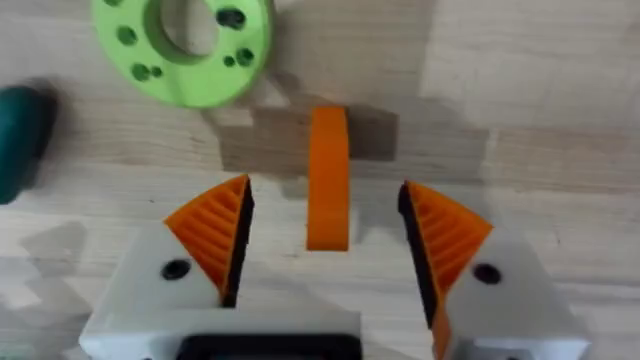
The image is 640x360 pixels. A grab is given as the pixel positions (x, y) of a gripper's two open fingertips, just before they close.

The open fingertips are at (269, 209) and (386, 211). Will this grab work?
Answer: Yes

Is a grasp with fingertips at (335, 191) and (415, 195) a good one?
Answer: No

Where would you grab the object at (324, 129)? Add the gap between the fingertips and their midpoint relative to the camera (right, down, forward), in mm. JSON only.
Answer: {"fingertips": [[287, 180], [369, 181]], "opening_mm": 41, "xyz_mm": [2, 3, 182]}

